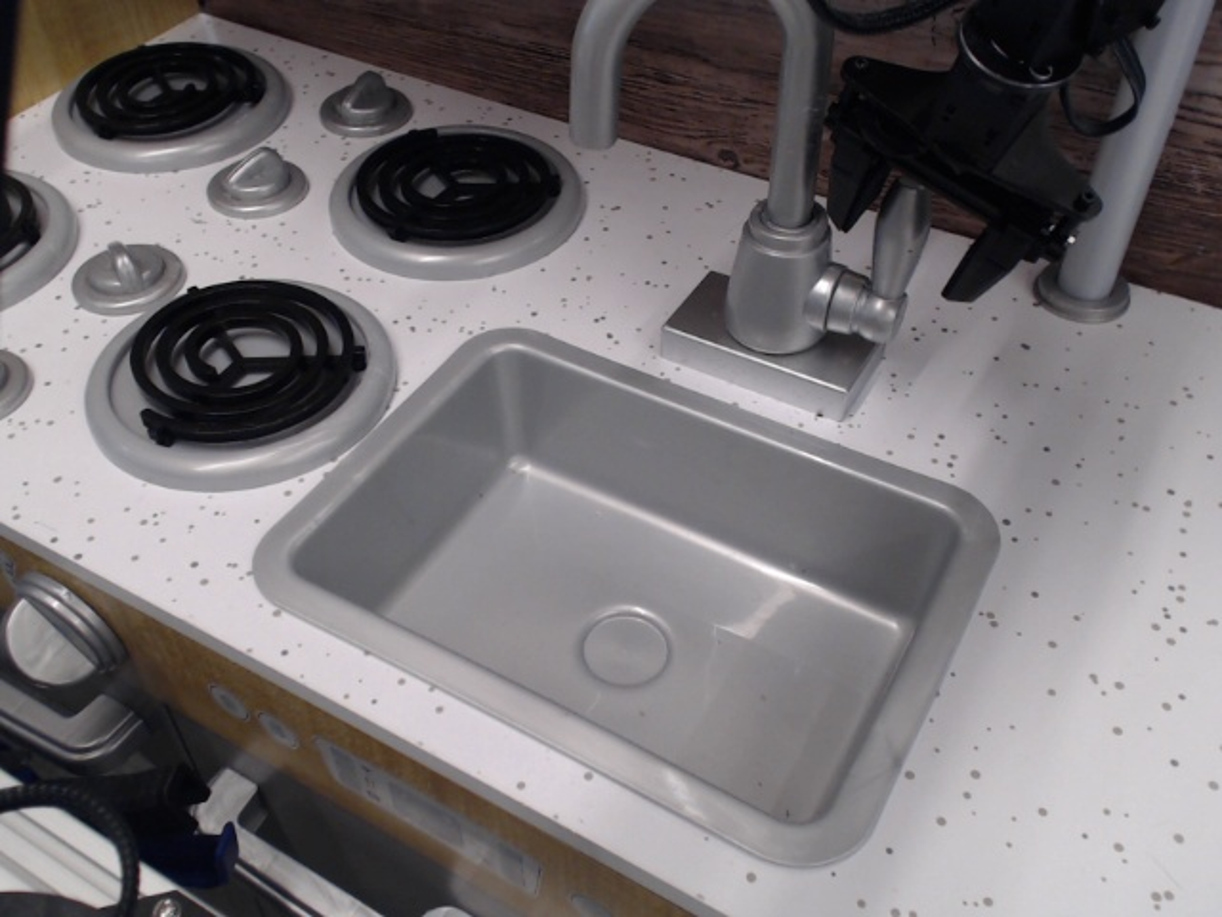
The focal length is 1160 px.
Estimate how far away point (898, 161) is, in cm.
43.2
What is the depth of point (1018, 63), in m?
0.36
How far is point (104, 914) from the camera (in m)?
0.26
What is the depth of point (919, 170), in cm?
42.9
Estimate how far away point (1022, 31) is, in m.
0.35
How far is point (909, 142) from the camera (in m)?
0.43
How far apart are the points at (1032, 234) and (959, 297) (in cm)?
4.8
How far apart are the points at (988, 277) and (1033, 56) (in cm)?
9.8
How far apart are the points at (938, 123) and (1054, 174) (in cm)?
4.5
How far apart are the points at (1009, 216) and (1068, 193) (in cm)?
2.3
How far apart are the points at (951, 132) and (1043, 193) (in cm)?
3.8
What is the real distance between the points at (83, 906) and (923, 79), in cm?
36.7
